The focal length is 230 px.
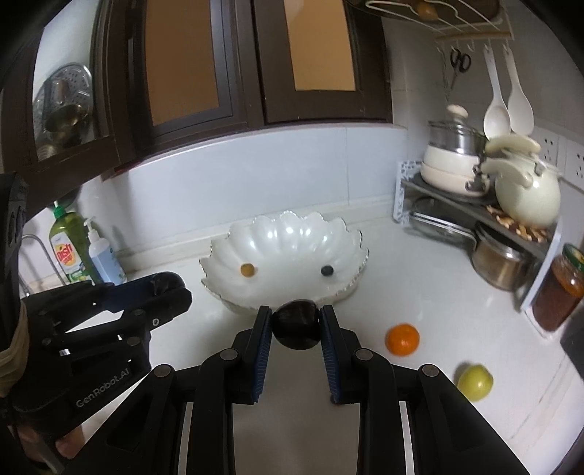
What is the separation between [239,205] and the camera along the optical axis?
1.610 feet

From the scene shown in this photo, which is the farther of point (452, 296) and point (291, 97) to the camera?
point (291, 97)

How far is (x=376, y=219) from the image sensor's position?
1.890ft

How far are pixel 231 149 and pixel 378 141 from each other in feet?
1.132

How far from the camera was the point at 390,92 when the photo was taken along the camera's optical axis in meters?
0.468

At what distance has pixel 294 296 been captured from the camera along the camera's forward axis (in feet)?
1.187

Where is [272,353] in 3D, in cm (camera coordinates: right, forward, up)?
(-3.1, 28.1, -13.8)

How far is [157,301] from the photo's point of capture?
0.117m

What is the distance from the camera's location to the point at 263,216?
0.483m

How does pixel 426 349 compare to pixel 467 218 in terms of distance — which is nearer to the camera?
pixel 426 349

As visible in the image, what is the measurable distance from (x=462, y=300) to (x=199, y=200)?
562 mm

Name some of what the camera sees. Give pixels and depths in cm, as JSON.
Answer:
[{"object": "dark plum", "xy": [296, 323], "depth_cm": 10.8}, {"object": "scalloped bowl", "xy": [285, 234], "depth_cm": 48.1}]

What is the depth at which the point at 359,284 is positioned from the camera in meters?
0.379

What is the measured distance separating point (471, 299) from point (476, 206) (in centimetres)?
17.5

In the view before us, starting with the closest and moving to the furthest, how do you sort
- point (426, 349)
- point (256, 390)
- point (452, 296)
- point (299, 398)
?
point (256, 390), point (299, 398), point (426, 349), point (452, 296)

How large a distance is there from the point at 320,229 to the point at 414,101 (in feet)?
1.421

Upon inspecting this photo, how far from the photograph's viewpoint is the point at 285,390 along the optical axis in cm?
23.4

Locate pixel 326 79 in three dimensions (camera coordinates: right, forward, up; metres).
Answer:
(0.078, 0.441, 0.431)
